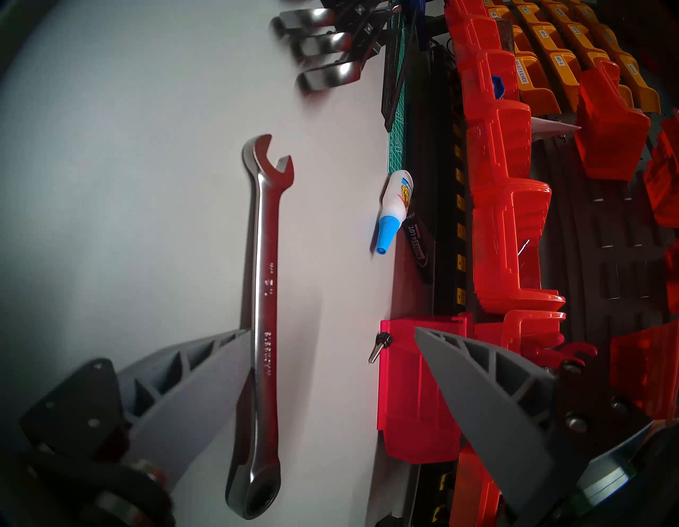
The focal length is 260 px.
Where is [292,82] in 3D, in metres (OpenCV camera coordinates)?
(-0.025, -0.107, 0.145)

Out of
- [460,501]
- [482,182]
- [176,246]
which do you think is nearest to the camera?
[176,246]

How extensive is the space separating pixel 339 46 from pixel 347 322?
0.590 ft

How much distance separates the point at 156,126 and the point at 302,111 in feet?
0.310

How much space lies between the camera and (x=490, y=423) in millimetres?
65

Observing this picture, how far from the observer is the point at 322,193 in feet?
0.550

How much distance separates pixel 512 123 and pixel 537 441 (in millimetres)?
318

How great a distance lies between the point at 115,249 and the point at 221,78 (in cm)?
8.5

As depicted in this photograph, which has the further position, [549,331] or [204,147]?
[549,331]

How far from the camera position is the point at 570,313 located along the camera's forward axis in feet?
0.972

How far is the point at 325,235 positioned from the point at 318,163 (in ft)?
0.153

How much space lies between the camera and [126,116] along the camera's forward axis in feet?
0.232

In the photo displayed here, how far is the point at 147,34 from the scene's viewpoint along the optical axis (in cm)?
7.1

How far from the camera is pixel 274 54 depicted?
130mm

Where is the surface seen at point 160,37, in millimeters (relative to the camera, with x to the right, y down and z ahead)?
(-67, -85, 76)

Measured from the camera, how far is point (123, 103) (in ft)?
0.227

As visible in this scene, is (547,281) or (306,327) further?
(547,281)

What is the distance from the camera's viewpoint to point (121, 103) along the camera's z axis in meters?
0.069

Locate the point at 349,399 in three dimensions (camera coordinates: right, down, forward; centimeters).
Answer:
(1.1, 10.5, 18.9)

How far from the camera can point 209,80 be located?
0.097 metres

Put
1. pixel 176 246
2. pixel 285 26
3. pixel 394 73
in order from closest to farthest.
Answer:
pixel 176 246
pixel 285 26
pixel 394 73

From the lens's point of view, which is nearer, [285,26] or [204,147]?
[204,147]

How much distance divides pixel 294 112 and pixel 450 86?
0.633m
